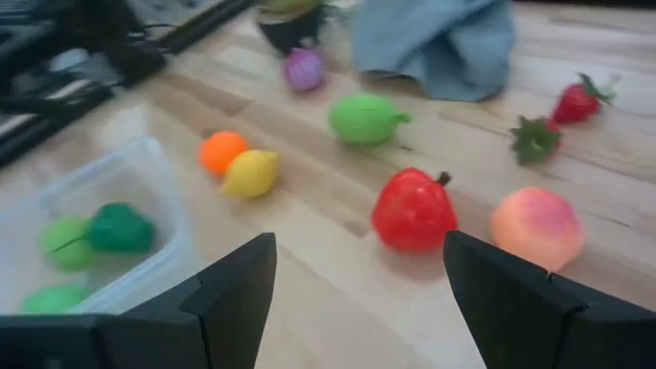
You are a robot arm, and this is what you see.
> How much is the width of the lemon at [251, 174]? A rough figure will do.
5 cm.
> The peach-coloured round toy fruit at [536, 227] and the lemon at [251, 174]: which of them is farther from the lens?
The lemon.
